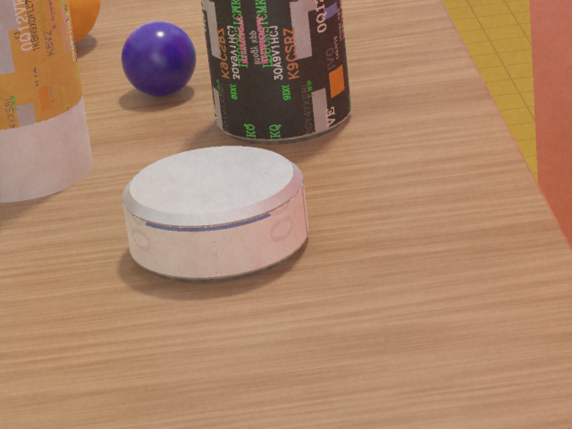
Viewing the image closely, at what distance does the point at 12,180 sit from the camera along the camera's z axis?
3.175 feet

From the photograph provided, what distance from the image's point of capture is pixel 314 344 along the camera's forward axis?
2.635 feet

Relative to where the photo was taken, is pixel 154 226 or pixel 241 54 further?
pixel 241 54

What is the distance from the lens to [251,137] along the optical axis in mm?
1005

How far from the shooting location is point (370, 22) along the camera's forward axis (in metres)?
1.169

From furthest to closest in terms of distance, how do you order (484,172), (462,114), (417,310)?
(462,114) > (484,172) > (417,310)

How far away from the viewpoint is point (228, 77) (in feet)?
3.272

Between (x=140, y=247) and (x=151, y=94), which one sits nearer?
(x=140, y=247)

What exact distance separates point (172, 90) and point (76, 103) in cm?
10.9

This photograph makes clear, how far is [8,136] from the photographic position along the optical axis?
95.8 centimetres

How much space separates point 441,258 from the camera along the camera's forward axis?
2.838 ft

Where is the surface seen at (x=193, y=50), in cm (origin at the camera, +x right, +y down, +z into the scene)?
(-5.3, -9.3, 107.8)

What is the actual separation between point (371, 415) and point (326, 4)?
304 millimetres

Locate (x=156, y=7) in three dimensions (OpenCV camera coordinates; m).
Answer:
(-0.084, -0.135, 1.238)

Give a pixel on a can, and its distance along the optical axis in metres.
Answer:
[215, 214], 0.851 metres

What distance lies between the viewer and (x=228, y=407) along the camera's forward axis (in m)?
0.762

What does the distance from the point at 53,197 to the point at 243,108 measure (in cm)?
11.1

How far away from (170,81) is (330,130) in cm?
10.9
